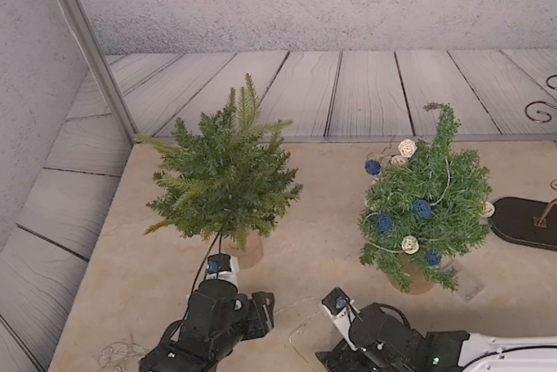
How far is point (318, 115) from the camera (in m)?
1.222
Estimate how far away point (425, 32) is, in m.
1.050
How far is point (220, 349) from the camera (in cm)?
68.4
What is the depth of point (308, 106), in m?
1.199
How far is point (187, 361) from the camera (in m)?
0.622
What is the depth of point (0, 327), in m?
0.775
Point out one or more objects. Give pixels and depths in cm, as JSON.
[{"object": "small christmas tree wooden base", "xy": [410, 273], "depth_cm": 83.5}, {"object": "left fern tree wooden base", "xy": [229, 175], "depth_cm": 72.2}]
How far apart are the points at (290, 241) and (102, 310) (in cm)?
39.9
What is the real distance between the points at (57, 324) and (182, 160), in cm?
48.3
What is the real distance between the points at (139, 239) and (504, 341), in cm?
80.0
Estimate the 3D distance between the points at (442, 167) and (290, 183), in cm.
29.7
